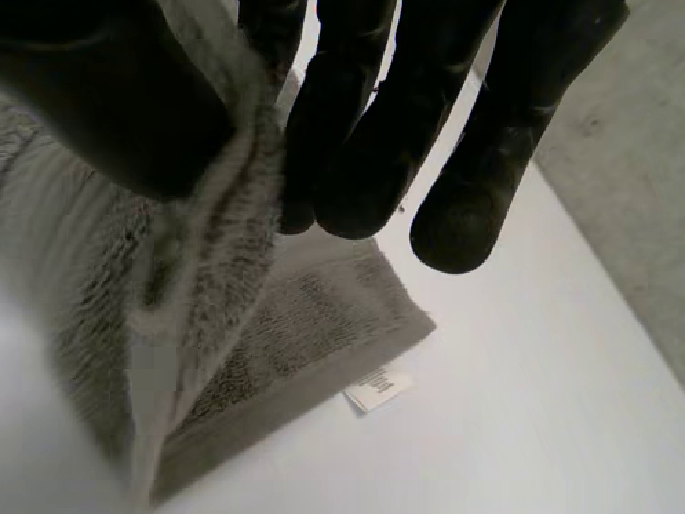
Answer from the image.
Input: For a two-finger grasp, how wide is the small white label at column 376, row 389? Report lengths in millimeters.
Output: 19
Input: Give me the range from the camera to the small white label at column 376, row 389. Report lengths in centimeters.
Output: 32.3
